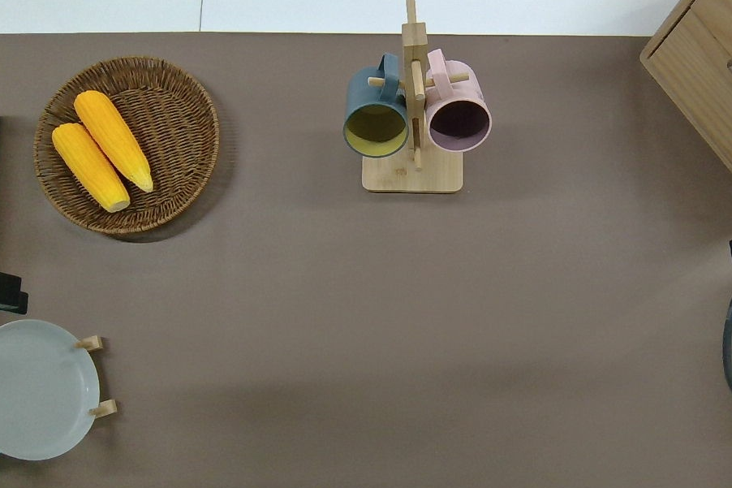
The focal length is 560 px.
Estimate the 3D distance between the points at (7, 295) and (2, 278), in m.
0.02
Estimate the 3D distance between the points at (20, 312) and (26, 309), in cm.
0.5
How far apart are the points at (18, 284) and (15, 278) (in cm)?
0.6
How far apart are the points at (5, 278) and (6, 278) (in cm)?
0.1
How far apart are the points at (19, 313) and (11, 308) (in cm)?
1.0
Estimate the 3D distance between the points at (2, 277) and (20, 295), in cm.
5.0
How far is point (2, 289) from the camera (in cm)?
48.9
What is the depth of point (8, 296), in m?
0.49
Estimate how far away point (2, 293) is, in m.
0.49
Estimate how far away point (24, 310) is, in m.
0.54
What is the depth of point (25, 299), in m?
0.53
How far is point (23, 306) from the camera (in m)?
0.52
